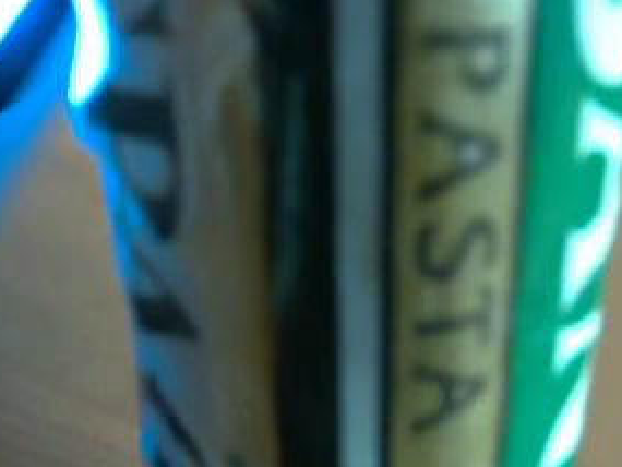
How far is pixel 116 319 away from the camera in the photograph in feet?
0.581

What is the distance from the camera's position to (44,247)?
0.540ft

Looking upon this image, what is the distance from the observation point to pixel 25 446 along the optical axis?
15.3 centimetres

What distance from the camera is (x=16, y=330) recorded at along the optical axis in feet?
0.510

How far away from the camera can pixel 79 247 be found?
6.78 inches

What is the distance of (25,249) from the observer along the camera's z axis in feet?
0.526

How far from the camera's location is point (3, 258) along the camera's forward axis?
6.12 inches

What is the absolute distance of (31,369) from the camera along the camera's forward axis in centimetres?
15.7

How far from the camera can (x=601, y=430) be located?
467mm
